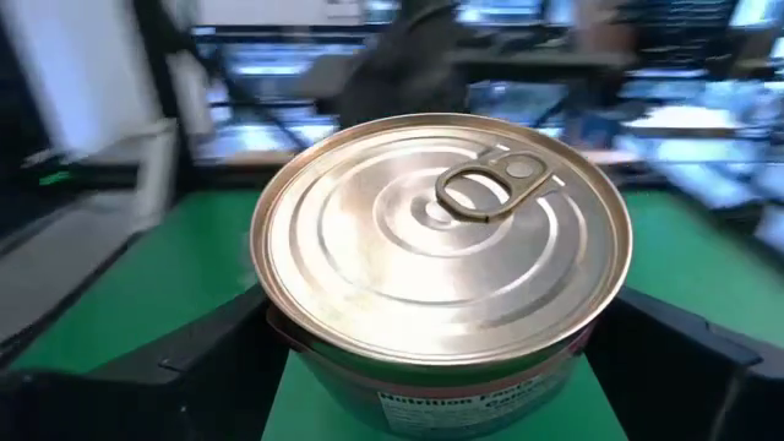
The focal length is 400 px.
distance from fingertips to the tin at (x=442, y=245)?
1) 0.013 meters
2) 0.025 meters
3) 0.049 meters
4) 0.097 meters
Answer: 2
